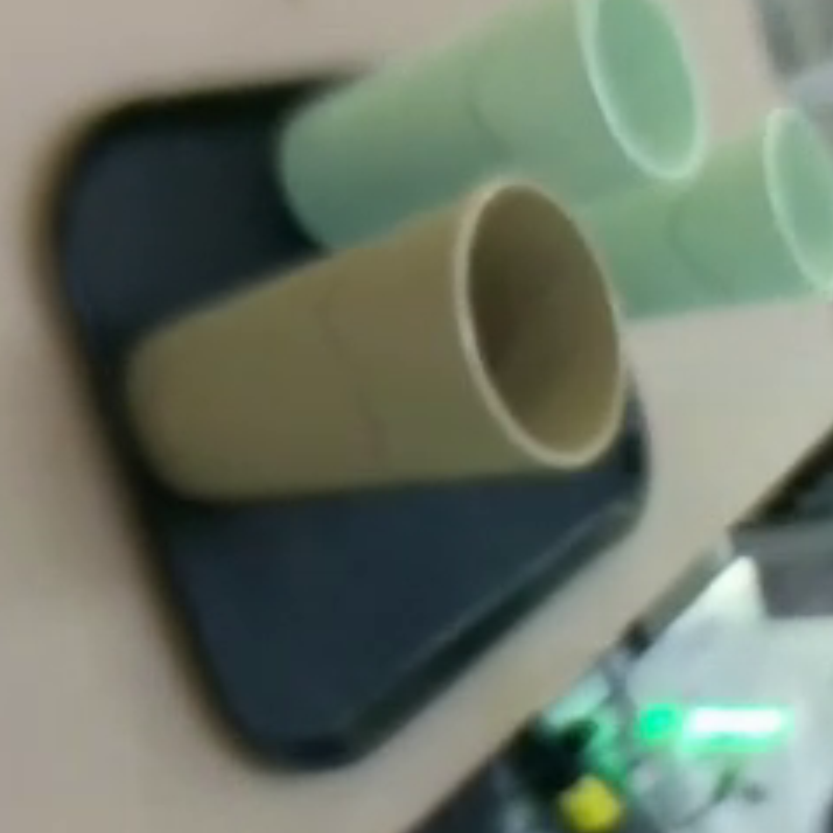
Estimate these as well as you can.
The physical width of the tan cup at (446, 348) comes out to 73 mm.
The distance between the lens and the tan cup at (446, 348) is 346 mm.
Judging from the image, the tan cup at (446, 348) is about 163 mm long.
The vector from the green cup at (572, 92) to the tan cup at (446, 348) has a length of 135 mm.
